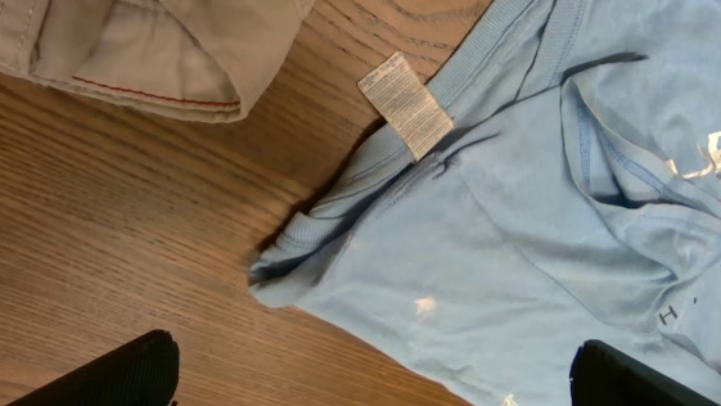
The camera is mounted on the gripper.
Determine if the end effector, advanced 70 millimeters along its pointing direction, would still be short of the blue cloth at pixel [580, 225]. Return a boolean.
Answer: True
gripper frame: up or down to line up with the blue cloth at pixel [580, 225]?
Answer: Down
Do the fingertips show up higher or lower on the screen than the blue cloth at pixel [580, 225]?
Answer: Lower
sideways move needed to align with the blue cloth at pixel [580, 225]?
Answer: Right by 0.124 meters
